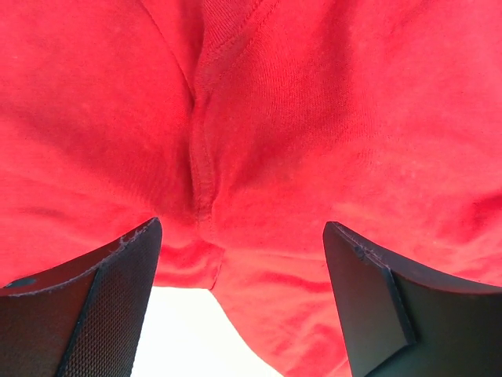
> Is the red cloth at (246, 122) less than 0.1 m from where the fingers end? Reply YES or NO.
YES
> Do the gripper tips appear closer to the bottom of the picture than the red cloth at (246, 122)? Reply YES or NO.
YES
